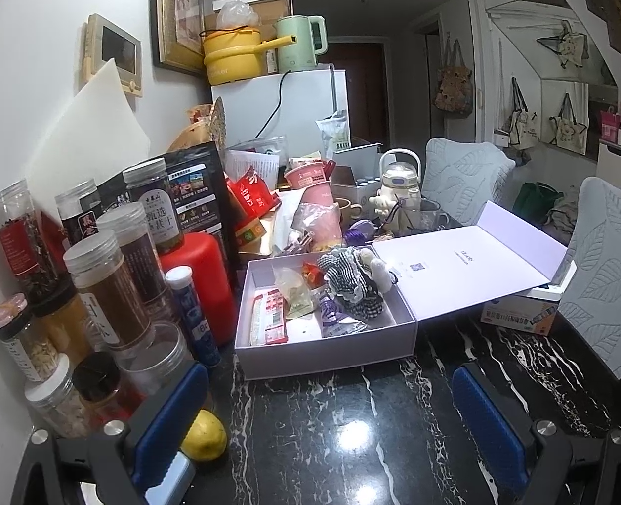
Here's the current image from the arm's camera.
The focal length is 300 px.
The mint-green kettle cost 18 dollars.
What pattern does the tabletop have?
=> The black tabletop has white, marble-like veins running across it.
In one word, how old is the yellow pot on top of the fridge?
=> Unknown; the photo can't show its age.
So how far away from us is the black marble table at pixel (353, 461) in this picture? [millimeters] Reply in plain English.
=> Relative to the camera, the black marble table at pixel (353, 461) sits at a depth of 247mm.
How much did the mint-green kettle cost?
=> 18 dollars
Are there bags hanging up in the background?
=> Yes, there are.
